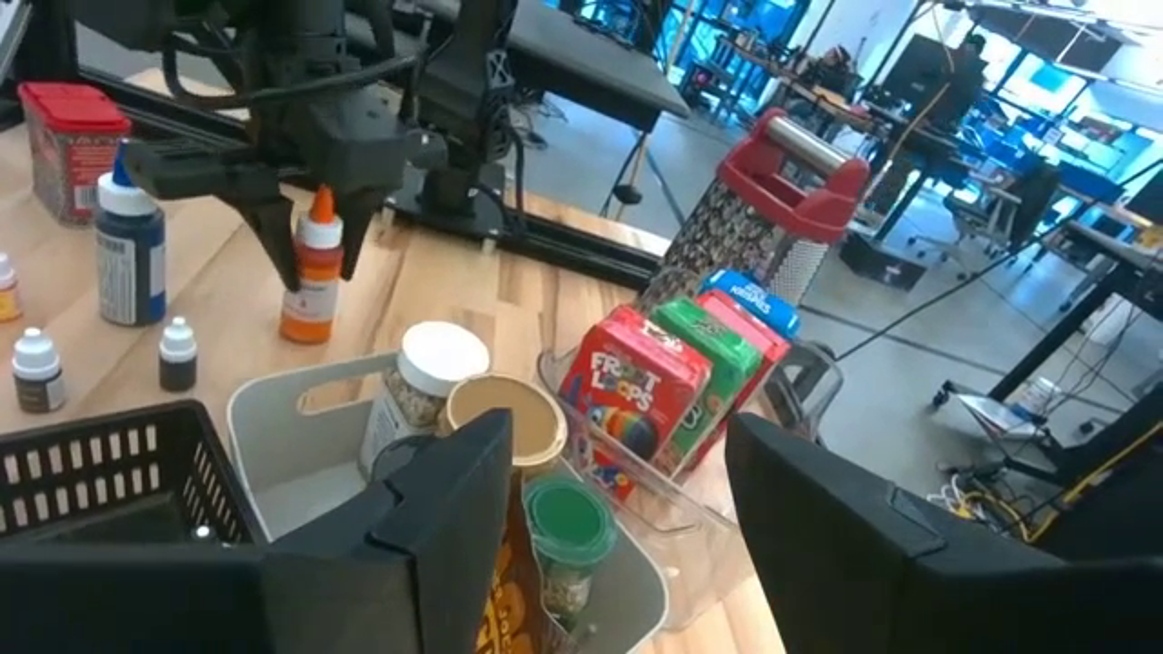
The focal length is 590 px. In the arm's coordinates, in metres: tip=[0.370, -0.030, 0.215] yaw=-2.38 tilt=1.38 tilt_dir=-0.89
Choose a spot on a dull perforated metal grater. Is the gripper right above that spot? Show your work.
Dull perforated metal grater: pixel (755, 227)
Spot straight below the gripper: below the image
Error right in the image ≈ 0.173 m
Error up in the image ≈ 0.385 m
Image right, in the arm's axes = (cos(yaw), sin(yaw)) = (cos(-2.38), sin(-2.38)) = (-0.724, -0.690)
Image up, in the arm's axes = (-sin(yaw), cos(yaw)) = (0.690, -0.724)
Move = error right × image right + error up × image up = 0.173 × (-0.724, -0.690) + 0.385 × (0.690, -0.724) = (0.140, -0.398) m
New position = tip + move = (0.370, -0.030) + (0.140, -0.398) = (0.510, -0.428) m
Length of the move = √(0.140² + (-0.398)²) = 0.422 m
Lined up (within 0.02 m)? 0.422 ≥ 0.02, so no
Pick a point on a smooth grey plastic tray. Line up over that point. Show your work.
Smooth grey plastic tray: pixel (300, 409)
Spot straight below the gripper: below the image
Error right in the image ≈ -0.098 m
Error up in the image ≈ 0.154 m
Image right, in the arm's axes = (cos(yaw), sin(yaw)) = (cos(-2.38), sin(-2.38)) = (-0.724, -0.690)
Image up, in the arm's axes = (-sin(yaw), cos(yaw)) = (0.690, -0.724)
Move = error right × image right + error up × image up = -0.098 × (-0.724, -0.690) + 0.154 × (0.690, -0.724) = (0.177, -0.044) m
New position = tip + move = (0.370, -0.030) + (0.177, -0.044) = (0.547, -0.074) m
Length of the move = √(0.177² + (-0.044)²) = 0.182 m
Already lined up (within 0.02 m)? 0.182 ≥ 0.02, so no
